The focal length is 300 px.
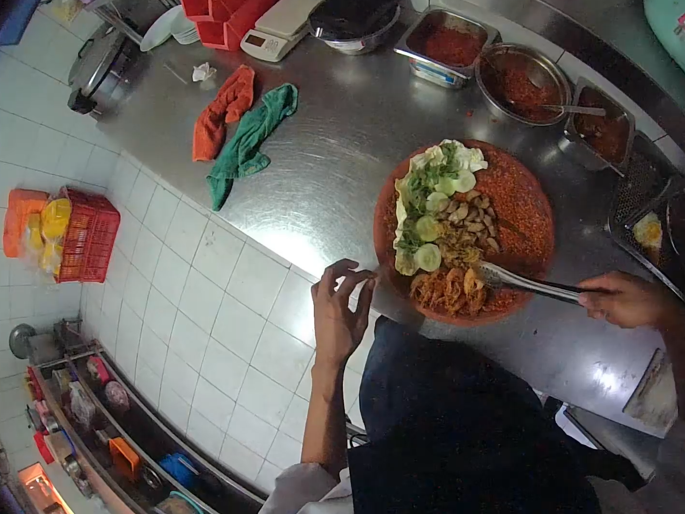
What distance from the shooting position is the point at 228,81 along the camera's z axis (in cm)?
62.8

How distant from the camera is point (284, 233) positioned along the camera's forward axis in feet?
1.939

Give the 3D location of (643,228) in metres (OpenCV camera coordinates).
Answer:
(0.637, -0.065, 0.386)

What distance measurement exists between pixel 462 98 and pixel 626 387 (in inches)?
31.90

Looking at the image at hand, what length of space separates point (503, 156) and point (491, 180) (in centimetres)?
5.4

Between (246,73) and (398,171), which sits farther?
(246,73)

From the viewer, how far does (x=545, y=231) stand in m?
0.446

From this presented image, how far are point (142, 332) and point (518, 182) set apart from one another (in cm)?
223.4

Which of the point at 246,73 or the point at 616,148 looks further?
the point at 246,73

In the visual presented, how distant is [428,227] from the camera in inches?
19.48

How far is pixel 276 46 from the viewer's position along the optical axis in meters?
0.576

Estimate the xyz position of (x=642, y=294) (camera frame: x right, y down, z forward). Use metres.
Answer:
(0.349, 0.046, 0.211)

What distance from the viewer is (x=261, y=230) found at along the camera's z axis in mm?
603

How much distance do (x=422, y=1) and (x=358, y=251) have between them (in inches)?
22.33

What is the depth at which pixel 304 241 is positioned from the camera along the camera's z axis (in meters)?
0.583

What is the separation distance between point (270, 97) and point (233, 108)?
98mm

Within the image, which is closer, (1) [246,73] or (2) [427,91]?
(2) [427,91]

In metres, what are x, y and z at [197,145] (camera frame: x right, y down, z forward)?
(-0.364, -0.263, 0.624)

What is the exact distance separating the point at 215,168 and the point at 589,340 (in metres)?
0.922

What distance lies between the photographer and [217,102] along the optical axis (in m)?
0.606

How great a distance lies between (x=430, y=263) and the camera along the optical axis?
0.492 metres
